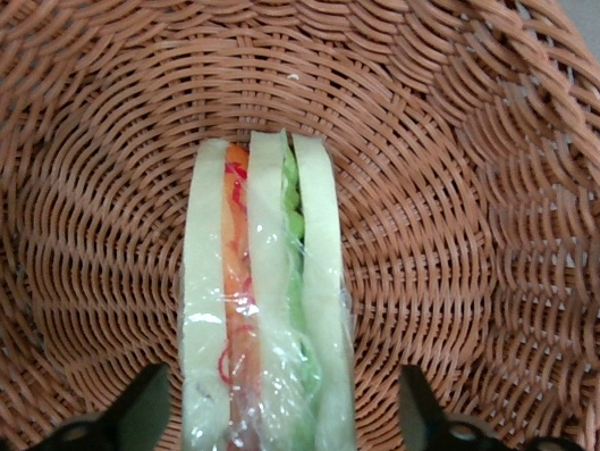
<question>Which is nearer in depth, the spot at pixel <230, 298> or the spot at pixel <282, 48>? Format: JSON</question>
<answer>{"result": "spot at pixel <230, 298>"}</answer>
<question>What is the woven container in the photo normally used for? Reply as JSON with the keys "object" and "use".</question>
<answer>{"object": "wicker basket", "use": "holding or carrying items"}</answer>
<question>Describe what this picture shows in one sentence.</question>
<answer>A sandwich in clear plastic wrap, with orange and green fillings between slices of white bread, lies in a brown wicker basket, with two dark gripper fingers at the bottom of the view.</answer>
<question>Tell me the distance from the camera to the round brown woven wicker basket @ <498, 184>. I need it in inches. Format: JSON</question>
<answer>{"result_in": 6.6}</answer>
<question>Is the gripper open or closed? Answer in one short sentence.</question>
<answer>The gripper is open.</answer>
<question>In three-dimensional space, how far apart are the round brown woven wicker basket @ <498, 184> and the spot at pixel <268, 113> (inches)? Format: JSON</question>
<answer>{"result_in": 3.8}</answer>
